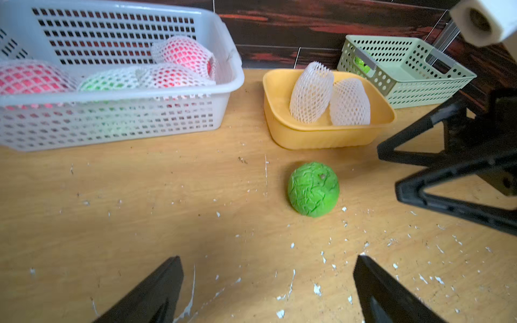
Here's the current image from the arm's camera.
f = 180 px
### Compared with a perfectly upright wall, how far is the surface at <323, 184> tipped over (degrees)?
About 80°.

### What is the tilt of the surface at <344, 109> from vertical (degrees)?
About 45°.

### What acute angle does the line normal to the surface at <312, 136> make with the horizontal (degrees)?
About 7°.

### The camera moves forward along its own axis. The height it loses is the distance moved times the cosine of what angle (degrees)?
About 37°.

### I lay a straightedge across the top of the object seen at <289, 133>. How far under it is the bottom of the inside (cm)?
About 5.7 cm.

